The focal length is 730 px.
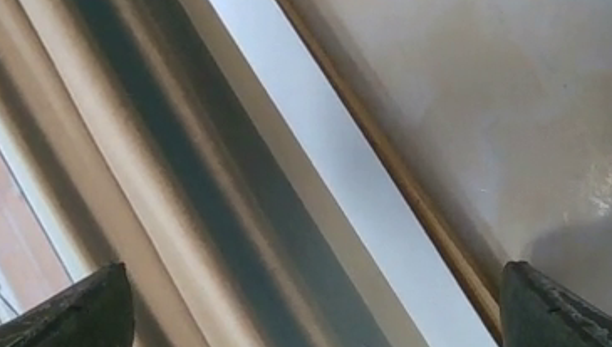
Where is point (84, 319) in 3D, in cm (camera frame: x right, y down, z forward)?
(-3.6, 2.4, 11.8)

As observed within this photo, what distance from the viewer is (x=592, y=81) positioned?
0.437 feet

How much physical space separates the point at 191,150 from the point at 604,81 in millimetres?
108

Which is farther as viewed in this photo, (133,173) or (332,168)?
(133,173)

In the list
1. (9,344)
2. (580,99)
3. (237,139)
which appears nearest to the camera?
(9,344)

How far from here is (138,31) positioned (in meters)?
0.198

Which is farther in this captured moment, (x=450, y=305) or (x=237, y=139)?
(x=237, y=139)

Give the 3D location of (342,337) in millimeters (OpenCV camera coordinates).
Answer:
(9, 41, 182)

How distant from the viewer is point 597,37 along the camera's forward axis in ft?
0.430

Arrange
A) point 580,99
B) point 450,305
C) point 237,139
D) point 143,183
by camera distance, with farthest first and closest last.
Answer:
point 143,183
point 237,139
point 450,305
point 580,99

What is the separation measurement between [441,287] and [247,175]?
5.8cm

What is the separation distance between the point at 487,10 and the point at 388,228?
5.3 centimetres

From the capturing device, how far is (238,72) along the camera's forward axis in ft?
0.592

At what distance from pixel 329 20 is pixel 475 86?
0.124 feet

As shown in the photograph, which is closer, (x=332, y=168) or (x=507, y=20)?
(x=507, y=20)

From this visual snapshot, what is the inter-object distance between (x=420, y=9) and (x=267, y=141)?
52 mm

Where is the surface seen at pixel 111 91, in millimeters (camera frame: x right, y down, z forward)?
(-55, -23, 210)

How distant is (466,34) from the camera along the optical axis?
146 mm

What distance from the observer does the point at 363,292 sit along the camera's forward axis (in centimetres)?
17.5

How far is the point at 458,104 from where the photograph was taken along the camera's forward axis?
5.92 inches

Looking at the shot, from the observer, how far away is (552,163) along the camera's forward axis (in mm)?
141

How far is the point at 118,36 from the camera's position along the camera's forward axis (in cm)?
20.3
